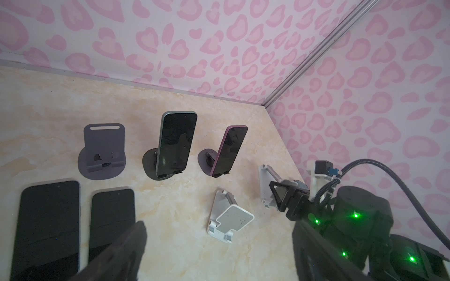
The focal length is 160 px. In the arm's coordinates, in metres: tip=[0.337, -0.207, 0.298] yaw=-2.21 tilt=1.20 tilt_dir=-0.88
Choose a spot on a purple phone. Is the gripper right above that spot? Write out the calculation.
Purple phone: pixel (235, 132)
Where the gripper would land: (136, 261)
Gap right in the image: about 0.127 m
Gap up in the image: about 0.228 m
Image right, in the arm's axes = (cos(yaw), sin(yaw)) = (cos(-2.21), sin(-2.21)) = (-0.597, -0.803)
Image up, in the arm's axes = (-sin(yaw), cos(yaw)) = (0.803, -0.597)
Move = gap right * image right + gap up * image up = 0.127 * (-0.597, -0.803) + 0.228 * (0.803, -0.597) = (0.107, -0.238) m
New position = tip + move = (0.337, -0.207) + (0.107, -0.238) = (0.444, -0.445) m
Distance to move = sqrt(0.107^2 + (-0.238)^2) = 0.261 m
Lined up (within 0.02 m)? 0.261 >= 0.02, so no
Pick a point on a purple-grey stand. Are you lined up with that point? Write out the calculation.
Purple-grey stand: pixel (207, 156)
Where the gripper would land: (136, 261)
Gap right in the image: about 0.129 m
Gap up in the image: about 0.248 m
Image right, in the arm's axes = (cos(yaw), sin(yaw)) = (cos(-2.21), sin(-2.21)) = (-0.597, -0.803)
Image up, in the arm's axes = (-sin(yaw), cos(yaw)) = (0.803, -0.597)
Move = gap right * image right + gap up * image up = 0.129 * (-0.597, -0.803) + 0.248 * (0.803, -0.597) = (0.122, -0.252) m
New position = tip + move = (0.337, -0.207) + (0.122, -0.252) = (0.459, -0.459) m
Distance to move = sqrt(0.122^2 + (-0.252)^2) = 0.280 m
Lined up (within 0.02 m)? 0.280 >= 0.02, so no
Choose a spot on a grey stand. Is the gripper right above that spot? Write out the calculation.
Grey stand: pixel (102, 161)
Where the gripper would land: (136, 261)
Gap right in the image: about -0.108 m
Gap up in the image: about 0.137 m
Image right, in the arm's axes = (cos(yaw), sin(yaw)) = (cos(-2.21), sin(-2.21)) = (-0.597, -0.803)
Image up, in the arm's axes = (-sin(yaw), cos(yaw)) = (0.803, -0.597)
Move = gap right * image right + gap up * image up = -0.108 * (-0.597, -0.803) + 0.137 * (0.803, -0.597) = (0.174, 0.005) m
New position = tip + move = (0.337, -0.207) + (0.174, 0.005) = (0.511, -0.202) m
Distance to move = sqrt(0.174^2 + 0.005^2) = 0.174 m
Lined up (within 0.02 m)? 0.174 >= 0.02, so no
